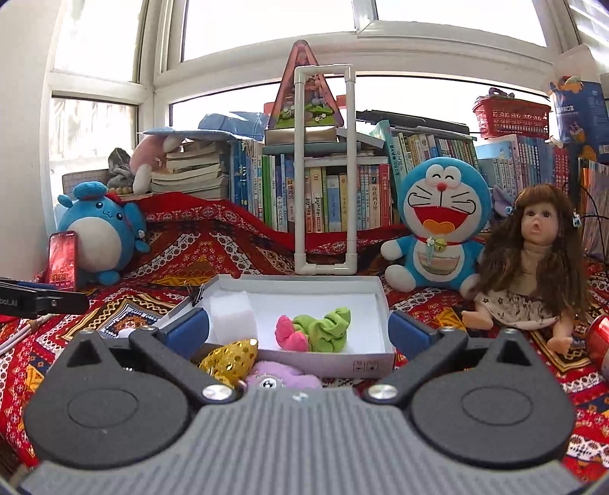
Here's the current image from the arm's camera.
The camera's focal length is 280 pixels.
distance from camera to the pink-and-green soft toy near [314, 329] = 30 cm
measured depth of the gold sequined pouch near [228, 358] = 25 cm
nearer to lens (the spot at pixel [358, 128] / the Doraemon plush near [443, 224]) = the Doraemon plush near [443, 224]
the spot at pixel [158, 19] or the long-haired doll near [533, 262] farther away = the spot at pixel [158, 19]
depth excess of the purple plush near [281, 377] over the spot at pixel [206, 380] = 19 cm
